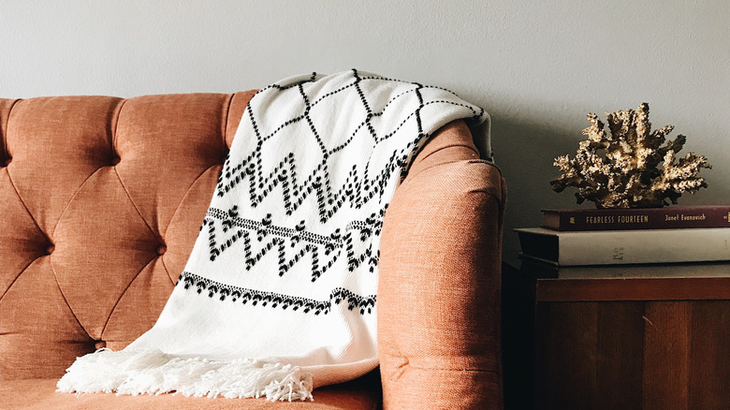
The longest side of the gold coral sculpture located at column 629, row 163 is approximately 20cm.
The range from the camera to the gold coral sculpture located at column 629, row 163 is 96cm.
